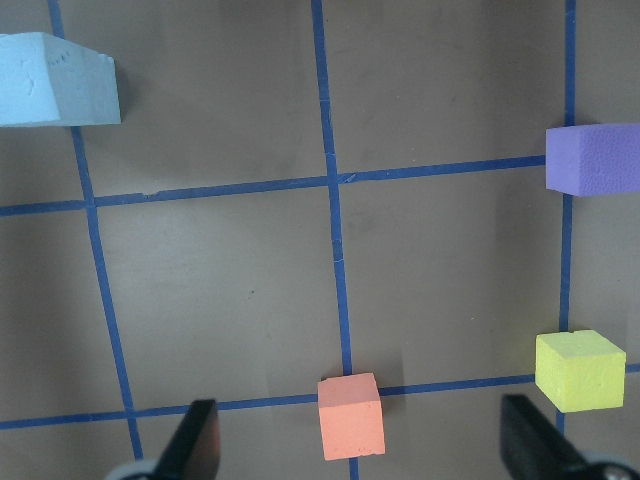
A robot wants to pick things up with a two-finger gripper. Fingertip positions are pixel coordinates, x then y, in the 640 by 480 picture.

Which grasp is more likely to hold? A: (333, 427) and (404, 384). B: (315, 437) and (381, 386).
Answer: B

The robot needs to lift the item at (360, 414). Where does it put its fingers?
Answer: [[311, 417], [389, 409]]

